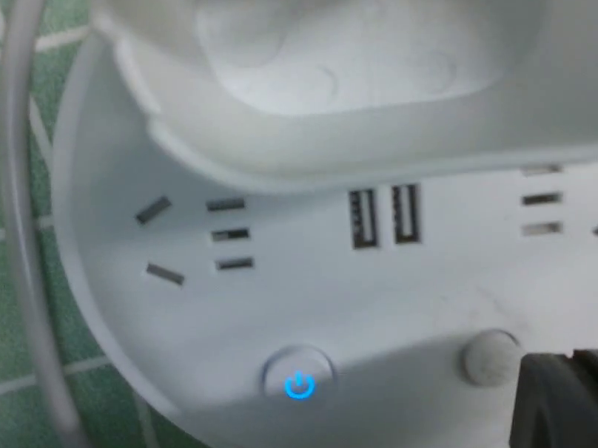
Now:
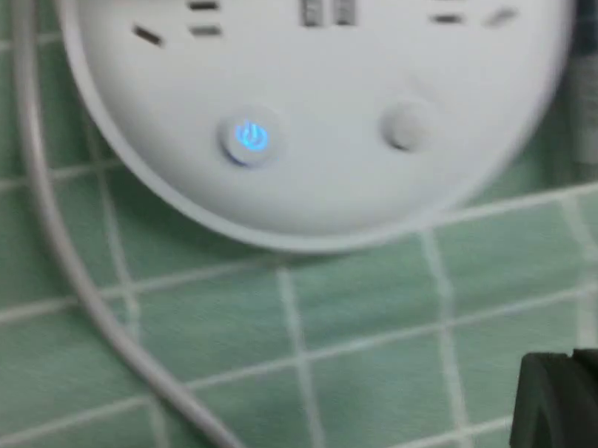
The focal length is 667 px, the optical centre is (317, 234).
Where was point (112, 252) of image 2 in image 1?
[143, 441]
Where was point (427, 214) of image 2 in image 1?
hidden
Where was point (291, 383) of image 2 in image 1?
out of view
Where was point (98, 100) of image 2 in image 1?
[110, 340]
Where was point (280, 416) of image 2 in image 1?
out of view
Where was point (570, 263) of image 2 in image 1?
out of view
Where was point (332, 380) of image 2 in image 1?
out of view
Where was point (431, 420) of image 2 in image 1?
out of view
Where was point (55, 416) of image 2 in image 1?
out of view
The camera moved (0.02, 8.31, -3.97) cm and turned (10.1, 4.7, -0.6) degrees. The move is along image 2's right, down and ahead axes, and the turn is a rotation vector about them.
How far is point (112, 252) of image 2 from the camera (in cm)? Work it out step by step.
Same point in image 1: (143, 441)
Lens distortion: small
Corrected for the turn = (143, 441) rotated by (-10.1, -4.7, 0.6) degrees = (64, 584)
Disparity in y = 584 - 252 = 332 px
Pixels from centre = 584 - 234 = 350 px
Depth = (focal length * move down - pixels from centre * move ahead) / disparity = (667 * 8.31 - 350 * (-3.97)) / 332 = (5542.77 - (-1389.5)) / 332 = 6932.27 / 332 = 20.9 cm
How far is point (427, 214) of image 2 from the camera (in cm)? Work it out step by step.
Same point in image 1: hidden, so can't triangulate
Depth by eye: about 19.2 cm
